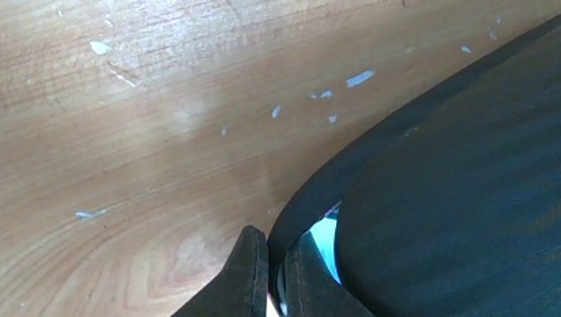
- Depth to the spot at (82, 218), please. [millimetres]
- 140 millimetres
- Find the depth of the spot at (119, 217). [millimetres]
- 144 millimetres
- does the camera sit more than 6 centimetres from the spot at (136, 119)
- yes
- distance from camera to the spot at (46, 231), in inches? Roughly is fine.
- 5 inches
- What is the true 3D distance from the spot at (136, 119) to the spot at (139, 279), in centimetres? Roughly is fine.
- 4 centimetres
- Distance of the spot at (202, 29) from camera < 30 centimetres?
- yes
